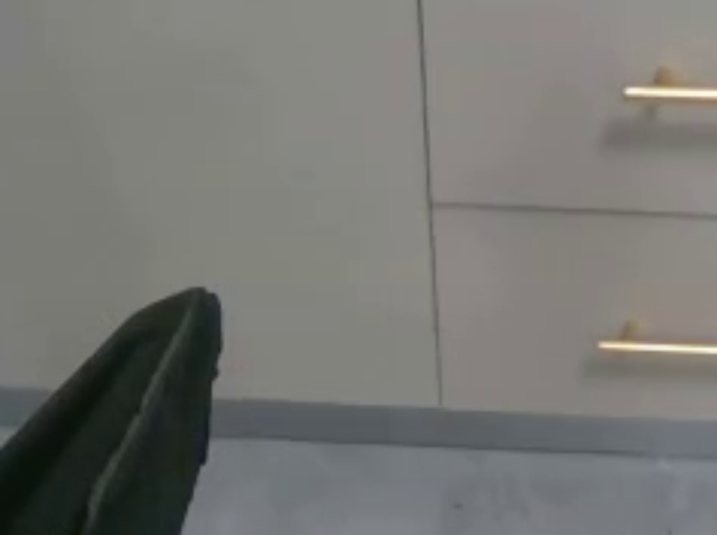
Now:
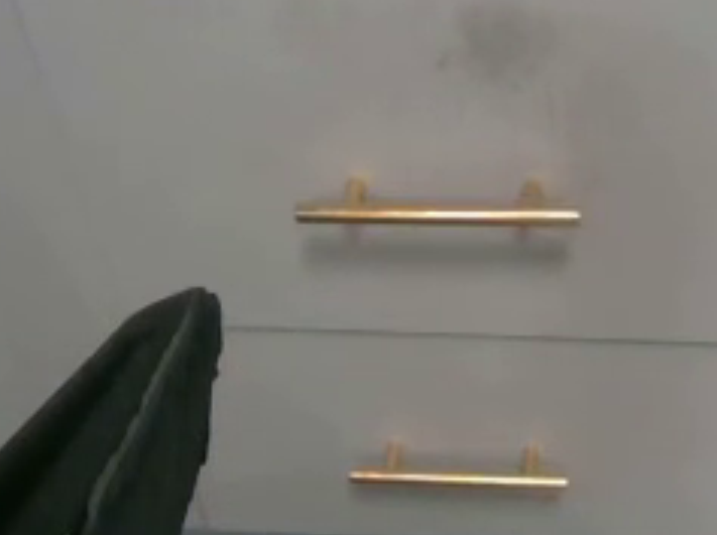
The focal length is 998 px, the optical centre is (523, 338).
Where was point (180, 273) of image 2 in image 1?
[492, 154]
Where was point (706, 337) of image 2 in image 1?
out of view
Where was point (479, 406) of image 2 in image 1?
[716, 285]
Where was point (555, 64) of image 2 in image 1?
out of view
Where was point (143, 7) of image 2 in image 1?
out of view
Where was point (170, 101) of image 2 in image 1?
out of view
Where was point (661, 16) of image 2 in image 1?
out of view
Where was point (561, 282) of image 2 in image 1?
out of view
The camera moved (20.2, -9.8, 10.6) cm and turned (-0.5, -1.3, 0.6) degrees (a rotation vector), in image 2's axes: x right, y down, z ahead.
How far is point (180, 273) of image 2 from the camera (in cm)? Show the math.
Same point in image 1: (492, 154)
Lens distortion: small
Without the rotation = (492, 154) rotated by (0.5, 1.3, -0.6) degrees = (513, 145)
Parallax in x = 513 - 180 = 333 px
Pixels from centre = 513 - 523 = -10 px
Depth = (focal length · move right - pixels from centre · move ahead) / parallax = (998 · 20.2 - (-10) · 10.6) / 333 = (20159.6 - (-106)) / 333 = 20265.6 / 333 = 60.9 cm
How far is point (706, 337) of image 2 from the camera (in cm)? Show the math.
Same point in image 1: out of view, so can't triangulate
Estimated depth ≈ 63.2 cm
